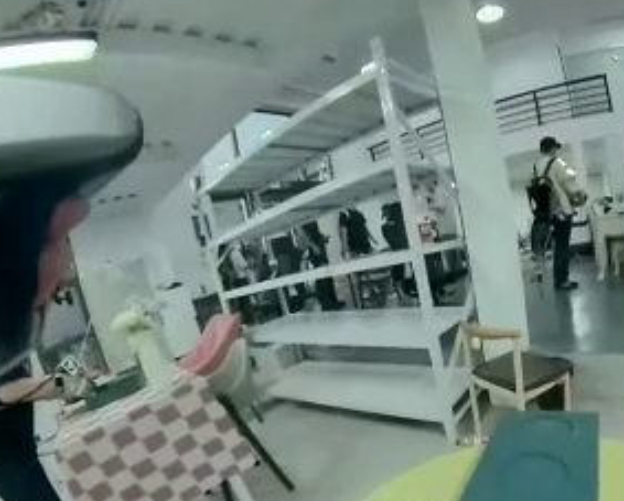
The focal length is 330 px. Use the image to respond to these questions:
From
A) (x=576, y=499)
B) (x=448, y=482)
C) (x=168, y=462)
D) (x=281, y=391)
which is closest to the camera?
(x=576, y=499)

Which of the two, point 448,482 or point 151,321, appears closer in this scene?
point 448,482

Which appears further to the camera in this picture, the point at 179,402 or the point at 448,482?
the point at 179,402

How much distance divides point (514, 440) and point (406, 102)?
174.8 cm

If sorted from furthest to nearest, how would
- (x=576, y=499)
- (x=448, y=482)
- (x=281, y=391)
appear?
(x=281, y=391) → (x=448, y=482) → (x=576, y=499)

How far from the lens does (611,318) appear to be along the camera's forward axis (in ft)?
5.038

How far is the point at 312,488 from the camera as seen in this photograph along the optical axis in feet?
4.515

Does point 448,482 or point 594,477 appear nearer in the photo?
point 594,477

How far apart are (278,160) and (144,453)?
6.039 ft

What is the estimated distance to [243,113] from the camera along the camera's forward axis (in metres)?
3.154

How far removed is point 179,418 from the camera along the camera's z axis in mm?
1120

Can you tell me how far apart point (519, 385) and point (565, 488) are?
36.23 inches

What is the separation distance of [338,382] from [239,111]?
2461 millimetres

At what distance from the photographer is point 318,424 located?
202.9 cm

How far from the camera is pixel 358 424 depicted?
1.860 m

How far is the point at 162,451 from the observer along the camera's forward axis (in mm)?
1055

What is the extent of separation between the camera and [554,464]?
10.01 inches

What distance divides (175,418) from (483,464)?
3.670ft

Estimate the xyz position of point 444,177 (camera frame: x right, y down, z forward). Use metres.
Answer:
(0.649, -0.400, 1.650)

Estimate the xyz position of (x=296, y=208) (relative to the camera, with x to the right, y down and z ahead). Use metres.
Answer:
(-0.091, -0.240, 2.032)

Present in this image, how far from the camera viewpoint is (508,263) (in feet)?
4.976

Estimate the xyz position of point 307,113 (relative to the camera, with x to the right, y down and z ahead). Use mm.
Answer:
(-44, -668, 1704)

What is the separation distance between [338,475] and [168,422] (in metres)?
0.862
